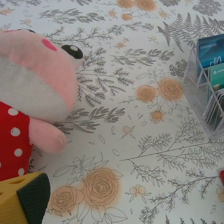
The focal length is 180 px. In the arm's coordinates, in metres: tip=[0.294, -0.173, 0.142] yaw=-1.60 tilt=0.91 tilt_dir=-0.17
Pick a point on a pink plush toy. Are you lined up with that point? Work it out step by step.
Pink plush toy: at (28, 79)
Where the gripper would land, going straight down: (116, 193)
Gap right in the picture: about -0.092 m
Gap up in the picture: about 0.092 m
Picture right, in the arm's axes = (cos(yaw), sin(yaw)) = (cos(-1.60), sin(-1.60)) = (-0.029, -1.000)
Picture up, in the arm's axes = (-sin(yaw), cos(yaw)) = (1.000, -0.029)
Move = gap right * picture right + gap up * picture up = -0.092 * (-0.029, -1.000) + 0.092 * (1.000, -0.029) = (0.095, 0.089) m
Target = tip + move = (0.294, -0.173) + (0.095, 0.089) = (0.389, -0.084) m
Length of the move = sqrt(0.095^2 + 0.089^2) = 0.130 m
Lined up (within 0.02 m)? 0.130 >= 0.02, so no
